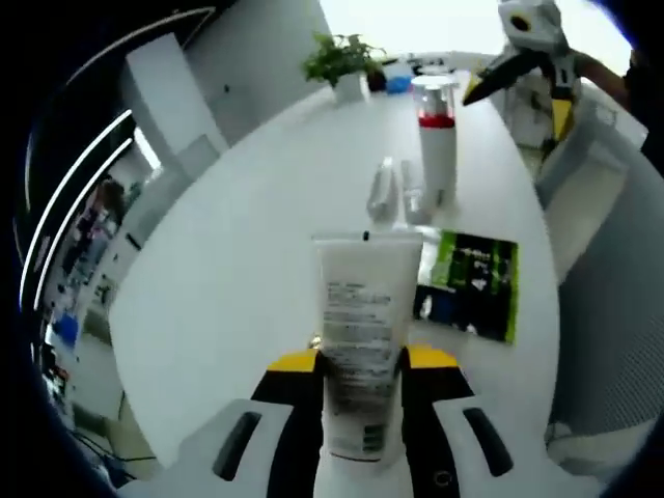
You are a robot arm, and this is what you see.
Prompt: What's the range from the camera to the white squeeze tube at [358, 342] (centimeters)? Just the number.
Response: 9.9

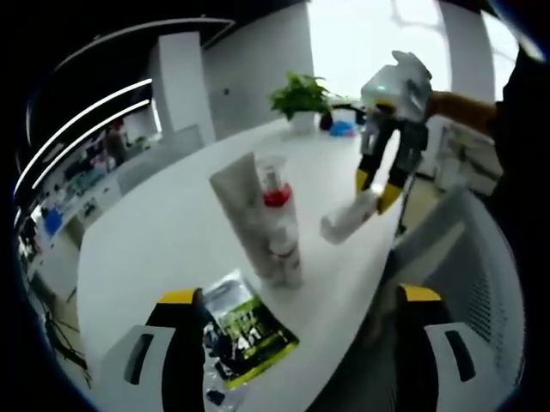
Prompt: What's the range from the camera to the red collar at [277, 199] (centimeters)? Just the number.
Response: 21.1

